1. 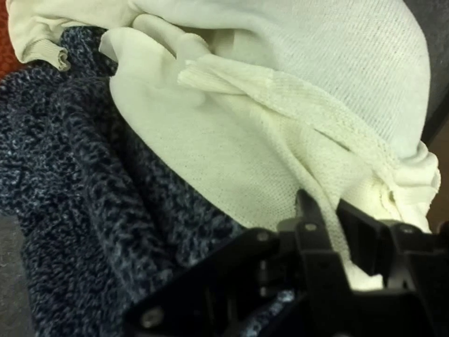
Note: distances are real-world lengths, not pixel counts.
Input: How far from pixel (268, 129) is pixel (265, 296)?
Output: About 10.6 cm
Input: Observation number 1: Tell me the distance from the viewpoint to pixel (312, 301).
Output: About 8.1 cm
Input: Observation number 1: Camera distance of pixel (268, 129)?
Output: About 20.1 cm
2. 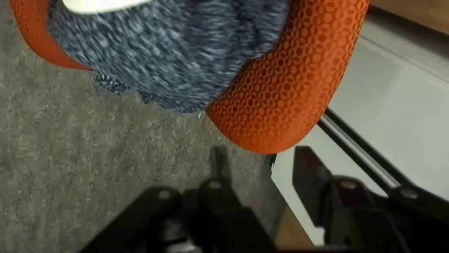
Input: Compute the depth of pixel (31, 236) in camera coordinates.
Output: About 180.0 cm
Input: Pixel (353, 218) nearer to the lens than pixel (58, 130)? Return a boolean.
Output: True
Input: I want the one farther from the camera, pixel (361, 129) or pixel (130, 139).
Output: Pixel (130, 139)
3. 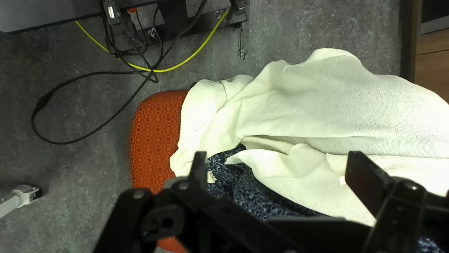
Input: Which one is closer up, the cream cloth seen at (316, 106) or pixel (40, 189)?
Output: The cream cloth seen at (316, 106)
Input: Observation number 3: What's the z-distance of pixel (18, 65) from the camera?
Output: About 113.7 cm
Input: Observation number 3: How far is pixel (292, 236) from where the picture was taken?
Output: About 8.8 cm
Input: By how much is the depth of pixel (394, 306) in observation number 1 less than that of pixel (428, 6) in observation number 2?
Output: 105.8 cm
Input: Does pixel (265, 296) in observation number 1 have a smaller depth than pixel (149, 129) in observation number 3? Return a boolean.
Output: True
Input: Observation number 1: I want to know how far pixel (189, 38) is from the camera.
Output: About 33.1 cm
